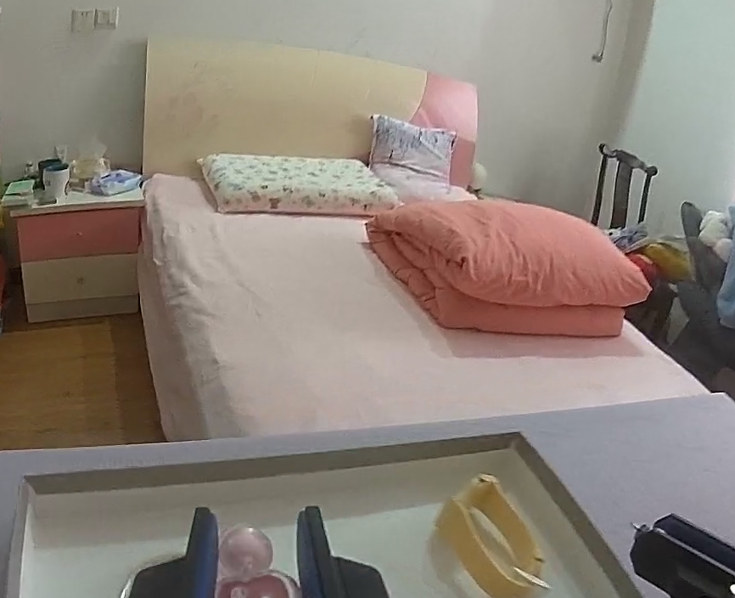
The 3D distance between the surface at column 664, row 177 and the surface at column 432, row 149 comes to 144 centimetres.
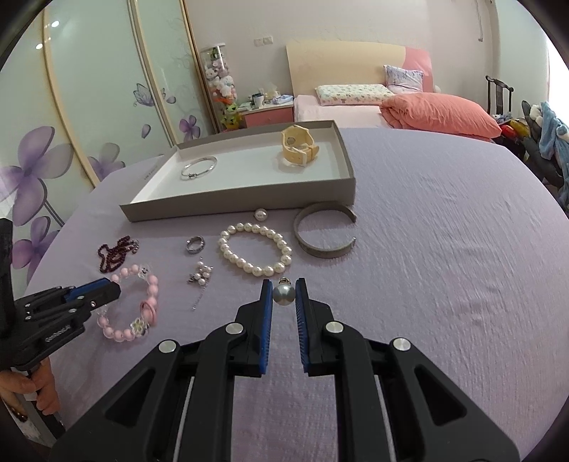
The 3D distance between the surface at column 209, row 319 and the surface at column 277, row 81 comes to 224 centimetres.
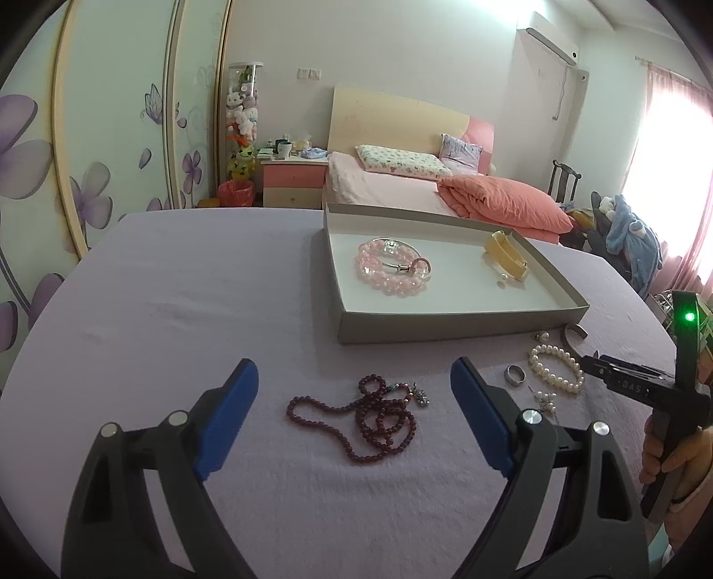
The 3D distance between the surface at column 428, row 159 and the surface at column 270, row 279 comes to 200 centimetres.
